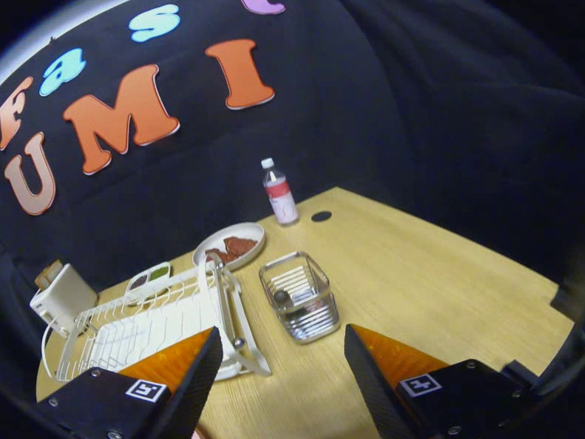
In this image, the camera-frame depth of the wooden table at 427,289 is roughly 0.29 m.
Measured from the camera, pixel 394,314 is 0.27 m away.
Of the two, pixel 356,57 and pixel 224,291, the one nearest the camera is pixel 224,291.
